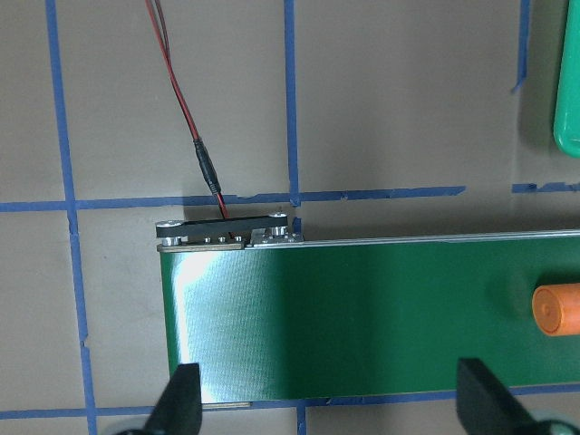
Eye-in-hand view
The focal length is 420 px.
1. In terms of distance from the camera, does pixel 133,417 exceed pixel 383,353? True or false?
True.
2. Not the pixel distance, the real one: how far is pixel 106,159 from pixel 139,150 (mm)?
36
3. Can you measure pixel 197,182 to pixel 391,353 (mm)?
264
4. In this picture, how far from the camera is pixel 106,159 (mm)?
444
5. Need depth of pixel 139,150 from the camera. [mm]
444
6. Tell me if pixel 536,53 is nearer to the camera than 900 mm. True or false?
True.
7. What is the Euclidean distance between pixel 536,53 and pixel 133,417 (mm)?
598
